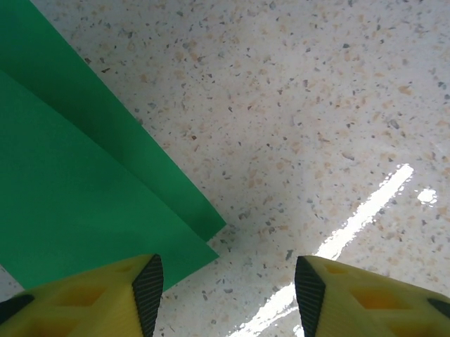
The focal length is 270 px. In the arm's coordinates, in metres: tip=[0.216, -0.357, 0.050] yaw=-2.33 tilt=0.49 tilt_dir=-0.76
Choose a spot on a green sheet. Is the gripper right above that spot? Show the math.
Green sheet: at (70, 196)
Spot straight below the gripper: (229, 240)
Gap right in the image ≈ -0.078 m
Gap up in the image ≈ 0.021 m
Image right, in the arm's axes = (cos(yaw), sin(yaw)) = (cos(-2.33), sin(-2.33)) = (-0.688, -0.725)
Image up, in the arm's axes = (-sin(yaw), cos(yaw)) = (0.725, -0.688)
Move = gap right * image right + gap up * image up = -0.078 * (-0.688, -0.725) + 0.021 * (0.725, -0.688) = (0.069, 0.042) m
Goal = tip + move = (0.216, -0.357) + (0.069, 0.042) = (0.285, -0.315) m
Distance to move = sqrt(0.069^2 + 0.042^2) = 0.081 m
Lined up (within 0.02 m)? 0.081 >= 0.02, so no
